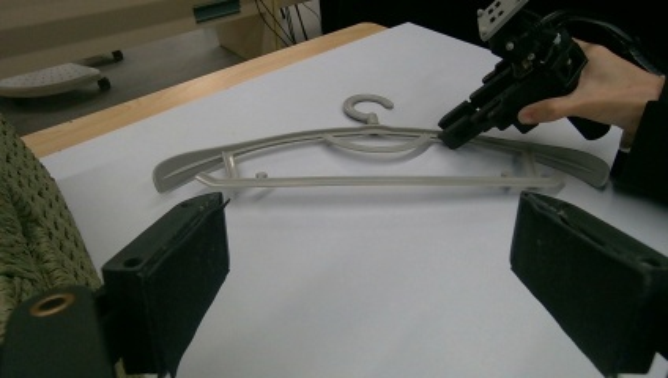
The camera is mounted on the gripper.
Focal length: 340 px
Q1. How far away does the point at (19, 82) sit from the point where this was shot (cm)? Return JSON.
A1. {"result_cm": 142.7}

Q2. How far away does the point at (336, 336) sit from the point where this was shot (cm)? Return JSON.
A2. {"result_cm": 22.6}

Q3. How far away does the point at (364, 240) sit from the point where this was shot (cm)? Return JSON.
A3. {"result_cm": 28.3}

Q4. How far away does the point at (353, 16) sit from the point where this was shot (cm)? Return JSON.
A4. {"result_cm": 134.7}

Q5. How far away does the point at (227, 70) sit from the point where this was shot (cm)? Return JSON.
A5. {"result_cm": 52.4}

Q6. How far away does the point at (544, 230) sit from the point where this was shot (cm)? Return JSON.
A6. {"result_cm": 8.2}

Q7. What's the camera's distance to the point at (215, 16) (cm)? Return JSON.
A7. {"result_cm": 141.5}

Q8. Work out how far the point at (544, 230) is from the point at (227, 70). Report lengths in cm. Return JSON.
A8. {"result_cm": 52.8}

